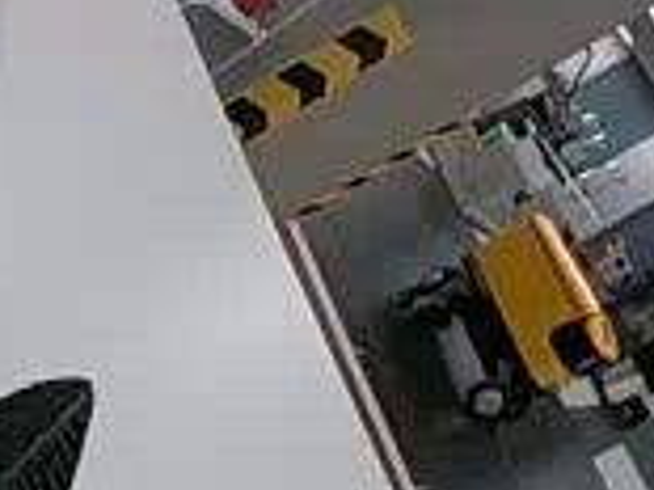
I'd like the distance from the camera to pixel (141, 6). Maybe 76.1 cm.
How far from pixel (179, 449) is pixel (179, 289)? It comes to 11.7 cm.
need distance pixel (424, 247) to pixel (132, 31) Around 462.5 cm, point to point.
